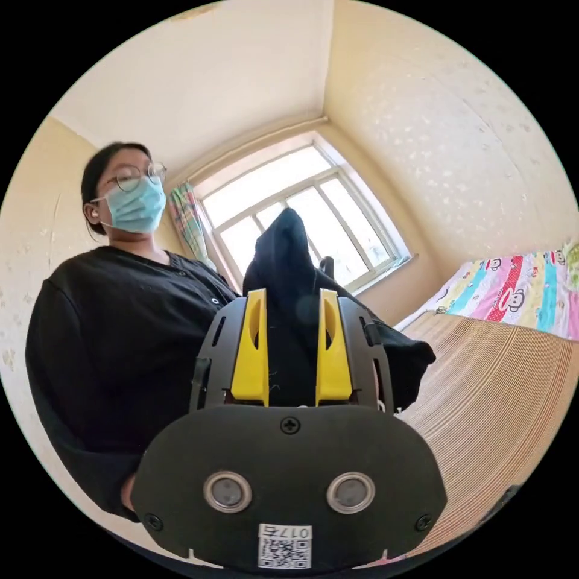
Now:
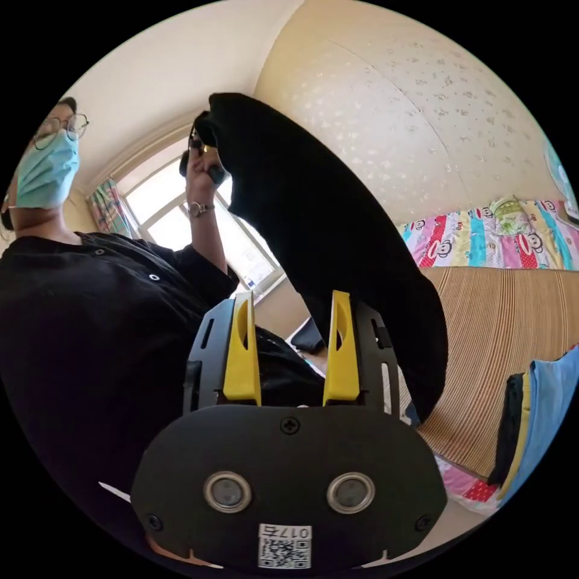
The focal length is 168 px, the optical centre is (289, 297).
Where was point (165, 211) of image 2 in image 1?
[239, 218]
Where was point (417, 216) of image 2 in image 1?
[494, 252]
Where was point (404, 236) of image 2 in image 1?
[478, 276]
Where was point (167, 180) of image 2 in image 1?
[244, 189]
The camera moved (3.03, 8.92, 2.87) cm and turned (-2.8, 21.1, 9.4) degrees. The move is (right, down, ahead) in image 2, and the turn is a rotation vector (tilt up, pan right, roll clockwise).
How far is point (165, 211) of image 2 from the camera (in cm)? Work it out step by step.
Match in image 1: (239, 218)
Lens distortion: too large to triangulate
Depth by eye: about 145.6 cm
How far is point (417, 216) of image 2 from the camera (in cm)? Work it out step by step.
Match in image 1: (494, 252)
Lens distortion: too large to triangulate
Depth by eye: about 118.6 cm
